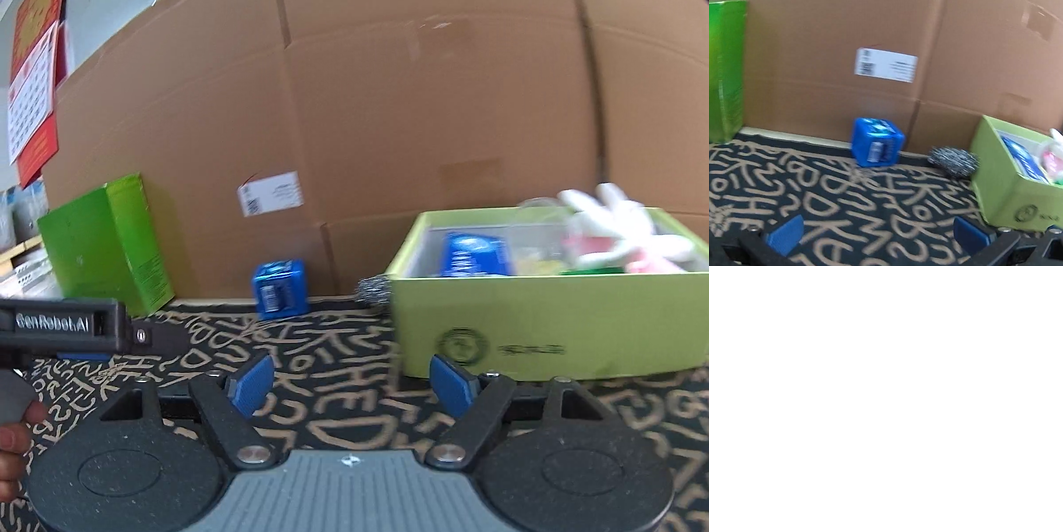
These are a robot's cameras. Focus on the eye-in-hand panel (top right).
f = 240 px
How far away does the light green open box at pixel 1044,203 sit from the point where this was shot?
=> Roughly 24.3 centimetres from the viewpoint.
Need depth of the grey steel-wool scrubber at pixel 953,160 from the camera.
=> The depth is 34.9 centimetres.
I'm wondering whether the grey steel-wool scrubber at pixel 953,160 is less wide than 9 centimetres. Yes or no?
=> yes
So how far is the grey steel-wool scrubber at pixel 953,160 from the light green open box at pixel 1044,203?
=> Best guess: 15.5 centimetres.
